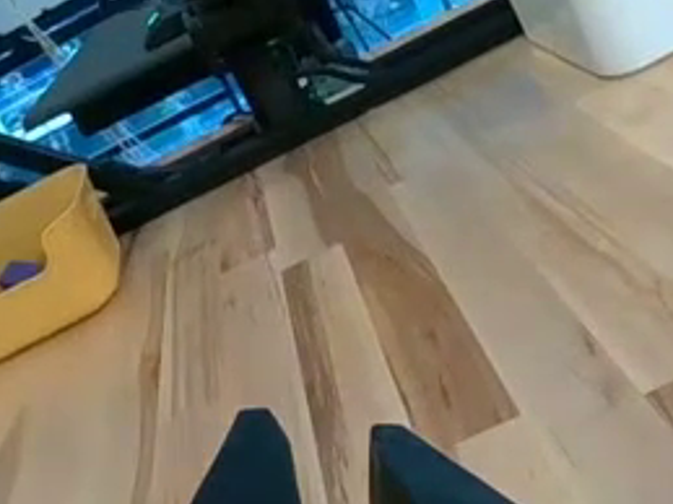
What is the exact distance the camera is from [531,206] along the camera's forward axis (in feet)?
1.60

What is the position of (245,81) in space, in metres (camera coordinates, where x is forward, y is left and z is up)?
(0.741, 0.079, 0.146)

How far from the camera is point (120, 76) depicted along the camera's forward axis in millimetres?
1125

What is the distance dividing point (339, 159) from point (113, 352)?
0.24 metres

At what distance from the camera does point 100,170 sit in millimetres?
742

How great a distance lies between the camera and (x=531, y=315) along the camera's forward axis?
0.40 metres

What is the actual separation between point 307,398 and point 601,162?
0.730ft

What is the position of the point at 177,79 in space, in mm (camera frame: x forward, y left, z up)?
(1130, 210, 227)

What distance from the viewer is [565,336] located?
1.234ft

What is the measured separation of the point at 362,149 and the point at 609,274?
1.044ft

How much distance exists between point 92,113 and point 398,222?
28.46 inches

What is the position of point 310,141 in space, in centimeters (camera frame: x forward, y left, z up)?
(75.4, 2.3, 9.6)

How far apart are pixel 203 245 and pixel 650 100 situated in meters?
0.33

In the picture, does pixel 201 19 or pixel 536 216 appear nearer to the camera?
pixel 536 216

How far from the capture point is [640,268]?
39.4cm

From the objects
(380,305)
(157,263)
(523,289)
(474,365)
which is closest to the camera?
(474,365)

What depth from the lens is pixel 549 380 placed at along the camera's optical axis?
355 mm

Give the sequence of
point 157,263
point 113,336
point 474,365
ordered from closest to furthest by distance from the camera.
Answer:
point 474,365, point 113,336, point 157,263

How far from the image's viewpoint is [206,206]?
0.73 metres

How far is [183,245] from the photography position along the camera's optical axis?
2.222 ft

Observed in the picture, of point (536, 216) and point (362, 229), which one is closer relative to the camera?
point (536, 216)

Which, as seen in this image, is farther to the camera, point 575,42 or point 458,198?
point 575,42

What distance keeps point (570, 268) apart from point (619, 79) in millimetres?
218
